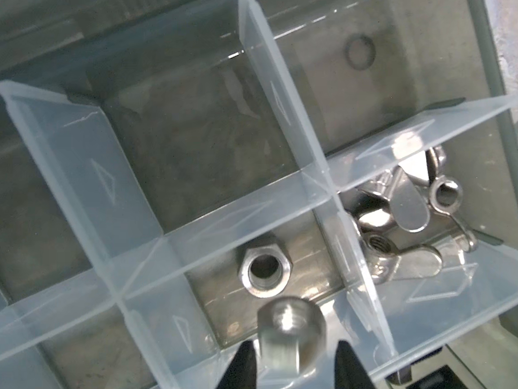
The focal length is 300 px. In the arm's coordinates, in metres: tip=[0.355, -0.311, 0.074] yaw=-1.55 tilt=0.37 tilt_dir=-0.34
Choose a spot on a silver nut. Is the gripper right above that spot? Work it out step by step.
Silver nut: at (266, 267)
Spot straight below the gripper: (276, 279)
Error right in the image ≈ -0.005 m
Error up in the image ≈ 0.004 m
Image right, in the arm's axes = (cos(yaw), sin(yaw)) = (cos(-1.55), sin(-1.55)) = (0.021, -1.000)
Image up, in the arm's axes = (-sin(yaw), cos(yaw)) = (1.000, 0.021)
Move = error right * image right + error up * image up = -0.005 * (0.021, -1.000) + 0.004 * (1.000, 0.021) = (0.004, 0.005) m
Goal = tip + move = (0.355, -0.311) + (0.004, 0.005) = (0.359, -0.306) m
Distance to move = sqrt(0.004^2 + 0.005^2) = 0.006 m
Lined up (within 0.02 m)? 0.006 < 0.02, so yes
